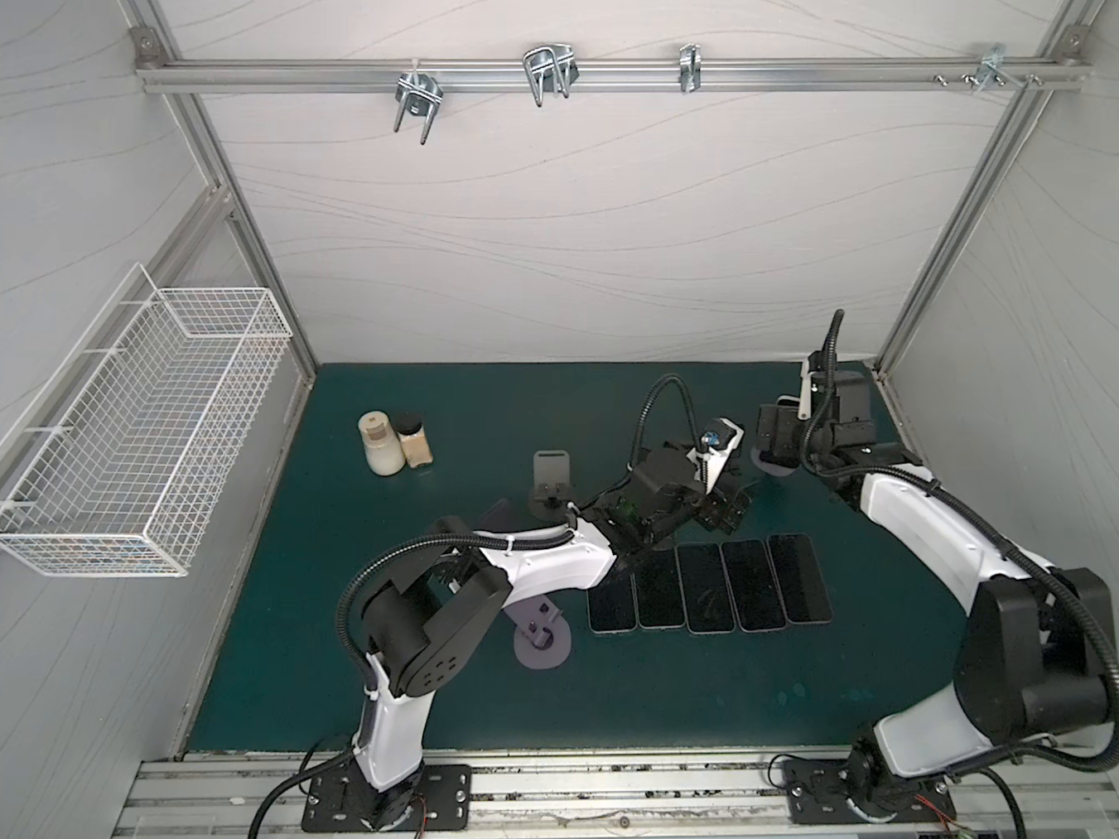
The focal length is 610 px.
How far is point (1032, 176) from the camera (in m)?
0.901
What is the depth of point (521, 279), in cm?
111.3
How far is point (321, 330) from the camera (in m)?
1.205
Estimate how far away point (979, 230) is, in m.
1.008
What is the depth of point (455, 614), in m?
0.489
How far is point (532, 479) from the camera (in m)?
0.973
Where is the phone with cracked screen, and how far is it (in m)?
(749, 566), 0.953 m
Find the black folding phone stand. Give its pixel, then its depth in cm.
(653, 472), 67.6 cm
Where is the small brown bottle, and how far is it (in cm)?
(412, 433), 101.0 cm
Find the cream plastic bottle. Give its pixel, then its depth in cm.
(385, 455), 105.3 cm
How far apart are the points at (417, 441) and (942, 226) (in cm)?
97.5
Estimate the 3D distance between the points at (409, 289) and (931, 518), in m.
0.920
